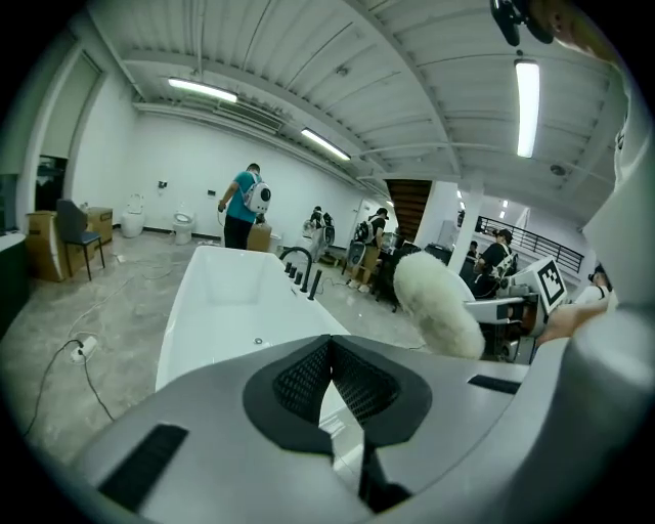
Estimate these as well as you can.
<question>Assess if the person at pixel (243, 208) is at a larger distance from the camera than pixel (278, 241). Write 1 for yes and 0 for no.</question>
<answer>0</answer>
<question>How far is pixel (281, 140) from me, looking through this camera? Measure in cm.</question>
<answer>That's 283.4 cm.</answer>
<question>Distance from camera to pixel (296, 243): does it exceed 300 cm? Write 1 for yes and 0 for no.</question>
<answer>1</answer>
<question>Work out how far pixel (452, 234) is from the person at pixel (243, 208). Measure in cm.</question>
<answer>Straight line: 481.2 cm.</answer>
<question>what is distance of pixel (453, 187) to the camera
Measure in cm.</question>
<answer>I'd say 347.0 cm.</answer>
